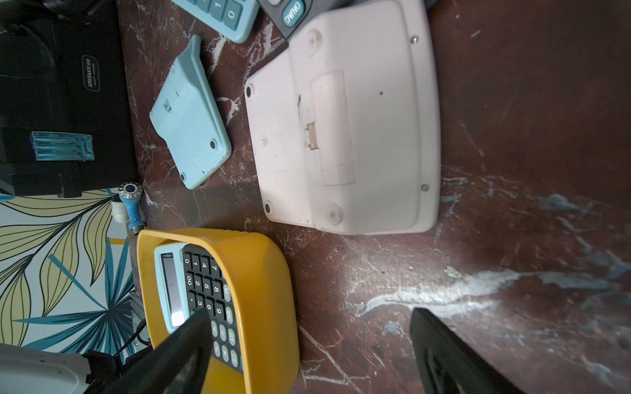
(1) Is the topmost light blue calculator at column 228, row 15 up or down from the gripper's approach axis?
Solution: Up
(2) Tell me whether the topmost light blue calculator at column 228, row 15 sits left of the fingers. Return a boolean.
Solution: True
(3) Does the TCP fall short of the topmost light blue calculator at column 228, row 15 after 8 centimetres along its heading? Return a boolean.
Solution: True
